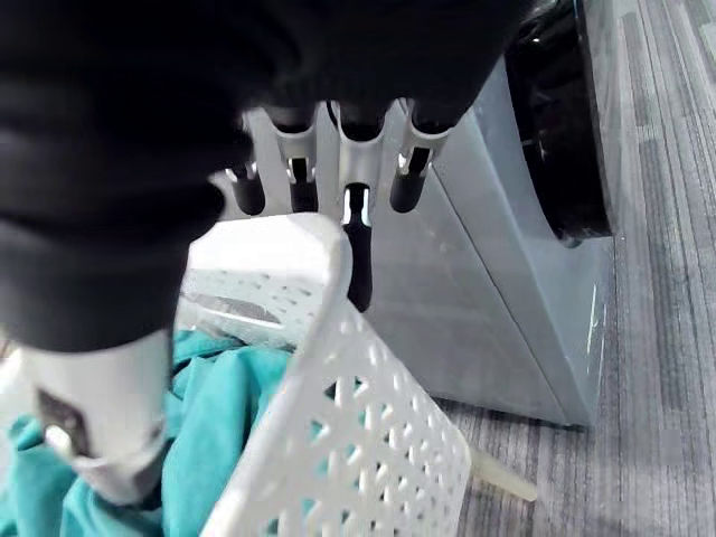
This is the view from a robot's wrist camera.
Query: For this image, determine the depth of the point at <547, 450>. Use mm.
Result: Its depth is about 455 mm.
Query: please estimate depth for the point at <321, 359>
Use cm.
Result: Roughly 12.6 cm from the viewpoint.
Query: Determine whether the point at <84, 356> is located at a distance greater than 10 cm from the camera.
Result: no
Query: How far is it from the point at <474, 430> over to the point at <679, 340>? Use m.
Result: Approximately 0.285 m.
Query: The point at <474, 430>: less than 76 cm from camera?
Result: yes
